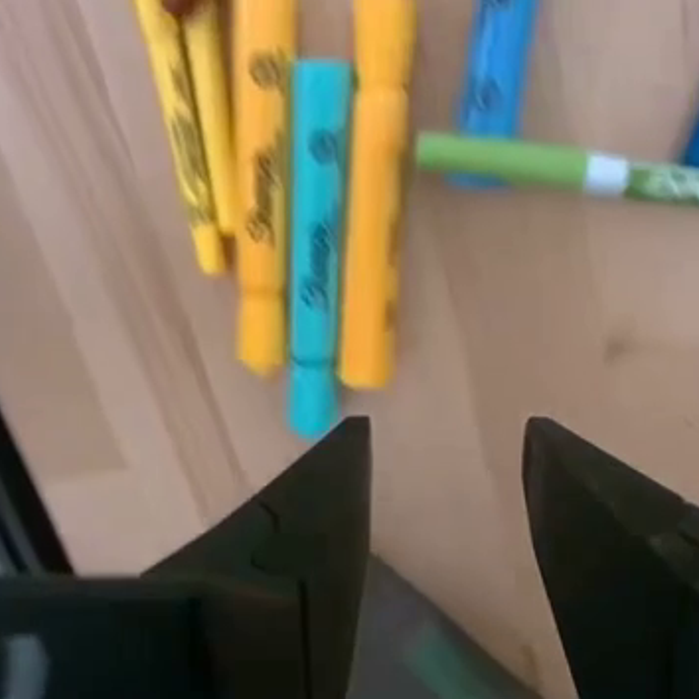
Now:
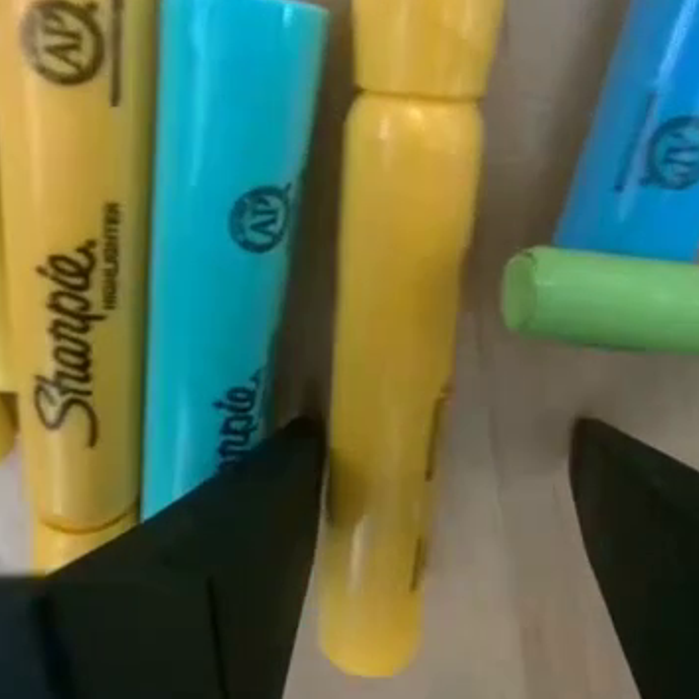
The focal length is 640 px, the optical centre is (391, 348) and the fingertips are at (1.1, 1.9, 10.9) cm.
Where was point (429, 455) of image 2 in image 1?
[391, 252]
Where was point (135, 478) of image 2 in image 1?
[286, 268]
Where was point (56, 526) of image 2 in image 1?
[257, 291]
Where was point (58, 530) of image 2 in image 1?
[258, 292]
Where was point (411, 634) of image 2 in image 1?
[387, 359]
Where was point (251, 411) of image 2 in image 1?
[330, 242]
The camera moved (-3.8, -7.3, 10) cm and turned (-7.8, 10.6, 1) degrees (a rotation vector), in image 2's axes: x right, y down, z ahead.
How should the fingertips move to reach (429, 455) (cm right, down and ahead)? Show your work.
Same point in image 1: (391, 252)
Lens distortion: small
Corrected for the turn = (391, 252) rotated by (7.8, -10.6, -1) degrees = (267, 159)
Parallax in y = 159 - 455 = -296 px
Pixels from centre = 159 - 348 = -189 px
Depth = (focal length * move down - pixels from centre * move ahead) / parallax = (640 * (-7.3) - (-189) * 10) / (-296) = (-4672 - (-1890)) / (-296) = -2782 / (-296) = 9.4 cm
Right of the camera = (x - centre x) * depth / focal length = (429 - 391) * 9.4 / 640 = 0.6 cm
Down from the camera = (y - centre y) * depth / focal length = (455 - 348) * 9.4 / 640 = 1.6 cm
Offset = (right, down, depth) - fingertips = (0.6, 1.6, 9.4) - (1.1, 1.9, 10.9) = (-0.5, -0.3, -1.5) cm
If I closed now, would that point be between the fingertips? yes
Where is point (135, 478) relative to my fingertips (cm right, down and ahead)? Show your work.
Same point in image 1: (286, 268)
Lens distortion: small
Corrected for the turn = (286, 268) rotated by (7.8, -10.6, -1) degrees = (152, 174)
Parallax in y = 174 - 478 = -304 px
Pixels from centre = 174 - 348 = -174 px
Depth = (focal length * move down - pixels from centre * move ahead) / parallax = (640 * (-7.3) - (-174) * 10) / (-304) = (-4672 - (-1740)) / (-304) = -2932 / (-304) = 9.6 cm
Right of the camera = (x - centre x) * depth / focal length = (135 - 391) * 9.6 / 640 = -3.8 cm
Down from the camera = (y - centre y) * depth / focal length = (478 - 348) * 9.6 / 640 = 1.9 cm
Offset = (right, down, depth) - fingertips = (-3.8, 1.9, 9.6) - (1.1, 1.9, 10.9) = (-4.9, 0.0, -1.3) cm
If I closed now, would that point be between the fingertips? maybe
